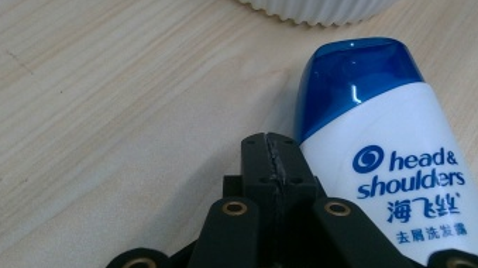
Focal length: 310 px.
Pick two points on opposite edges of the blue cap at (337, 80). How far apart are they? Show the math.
Actual size ≈ 4.5 cm
Endpoints: (299, 100), (405, 46)
Size in the image = sqrt((405 - 299)^2 + (100 - 46)^2) = 119 px
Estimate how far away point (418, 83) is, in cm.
10.5
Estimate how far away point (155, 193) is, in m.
0.116
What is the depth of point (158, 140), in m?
0.124
